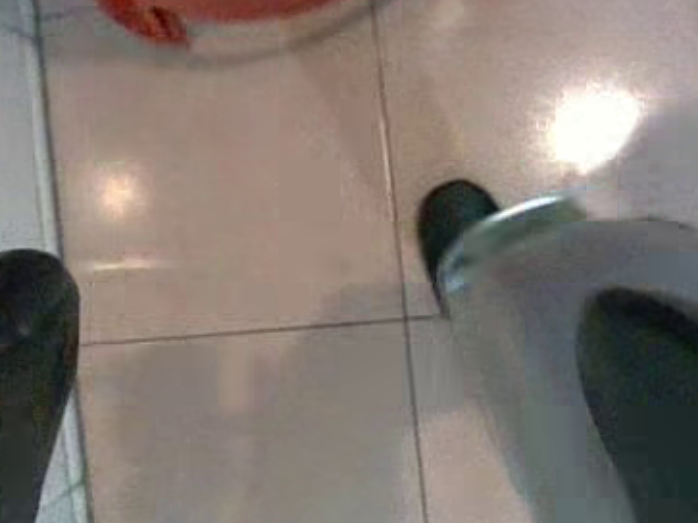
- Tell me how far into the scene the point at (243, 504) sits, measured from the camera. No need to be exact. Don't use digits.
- sixty-seven centimetres
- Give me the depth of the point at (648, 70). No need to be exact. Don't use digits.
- sixty-one centimetres
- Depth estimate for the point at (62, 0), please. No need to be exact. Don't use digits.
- sixty-five centimetres
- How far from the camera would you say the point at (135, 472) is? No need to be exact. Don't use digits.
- sixty-seven centimetres
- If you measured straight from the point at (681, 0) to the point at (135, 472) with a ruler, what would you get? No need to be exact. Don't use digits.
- fifty-eight centimetres
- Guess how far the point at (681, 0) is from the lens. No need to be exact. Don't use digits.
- sixty centimetres
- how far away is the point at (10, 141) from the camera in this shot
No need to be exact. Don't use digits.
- sixty centimetres
